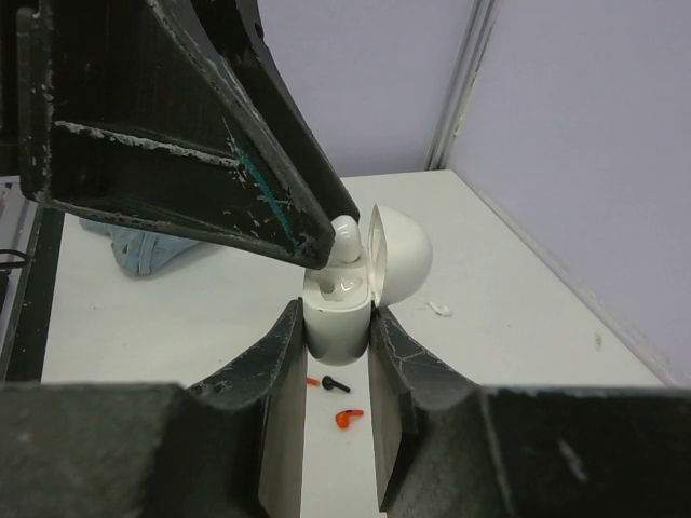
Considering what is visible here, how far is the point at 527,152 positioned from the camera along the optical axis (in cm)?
69.8

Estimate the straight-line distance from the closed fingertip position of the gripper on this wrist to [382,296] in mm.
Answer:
31

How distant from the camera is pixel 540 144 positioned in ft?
2.204

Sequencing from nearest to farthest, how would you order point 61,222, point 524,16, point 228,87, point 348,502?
point 228,87 → point 348,502 → point 61,222 → point 524,16

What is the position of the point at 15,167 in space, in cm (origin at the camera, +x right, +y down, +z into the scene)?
(-8.8, -2.5, 11.2)

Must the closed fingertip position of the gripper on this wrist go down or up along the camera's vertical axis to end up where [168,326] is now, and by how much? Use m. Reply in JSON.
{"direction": "down", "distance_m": 0.061}

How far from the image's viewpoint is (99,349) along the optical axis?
18.15 inches

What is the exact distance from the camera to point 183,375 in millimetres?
451

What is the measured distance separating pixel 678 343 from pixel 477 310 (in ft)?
0.797

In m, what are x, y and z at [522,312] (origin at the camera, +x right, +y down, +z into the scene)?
(0.251, 0.074, 0.596)

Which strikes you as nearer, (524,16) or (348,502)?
(348,502)

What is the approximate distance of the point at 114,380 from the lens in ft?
1.430

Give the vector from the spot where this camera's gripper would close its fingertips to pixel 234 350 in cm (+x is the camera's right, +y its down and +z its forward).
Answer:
(-12.5, 8.6, 33.4)

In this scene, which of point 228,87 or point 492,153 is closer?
point 228,87

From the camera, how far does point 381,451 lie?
10.0 centimetres

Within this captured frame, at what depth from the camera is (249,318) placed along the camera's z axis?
52.0cm

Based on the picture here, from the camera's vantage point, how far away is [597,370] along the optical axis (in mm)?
534

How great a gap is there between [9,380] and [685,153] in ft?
2.552

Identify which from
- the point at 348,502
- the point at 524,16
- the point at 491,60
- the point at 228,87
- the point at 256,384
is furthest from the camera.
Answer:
the point at 491,60

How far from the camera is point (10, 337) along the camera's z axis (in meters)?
0.457

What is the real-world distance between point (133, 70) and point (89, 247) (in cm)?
55.2

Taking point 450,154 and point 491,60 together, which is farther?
point 450,154

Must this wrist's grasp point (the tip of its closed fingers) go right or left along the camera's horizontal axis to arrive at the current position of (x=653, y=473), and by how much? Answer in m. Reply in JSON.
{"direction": "right", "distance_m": 0.024}

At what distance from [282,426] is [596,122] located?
654 mm

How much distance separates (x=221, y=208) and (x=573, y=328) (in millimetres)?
595

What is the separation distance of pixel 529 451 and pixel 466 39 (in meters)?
0.849

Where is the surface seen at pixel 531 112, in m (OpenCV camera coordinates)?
(0.302, -0.239, 0.678)
